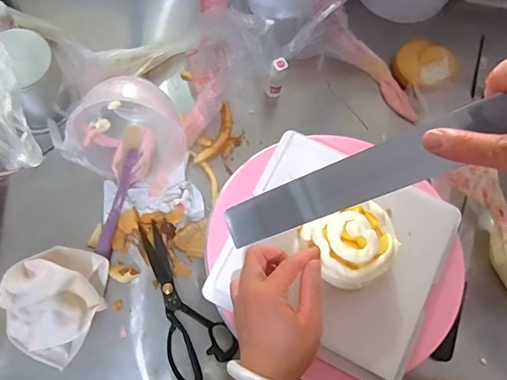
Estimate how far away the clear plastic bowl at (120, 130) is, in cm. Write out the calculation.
Endpoints: (76, 105), (187, 160)
Real size ~ 16.9 cm
Size in pixels = sqrt((187 - 76)**2 + (160 - 105)**2) = 124 px
Focal length ~ 450 px
Depth = focal length * real size / size in pixels = 450 * 16.9 / 124 = 61.3 cm
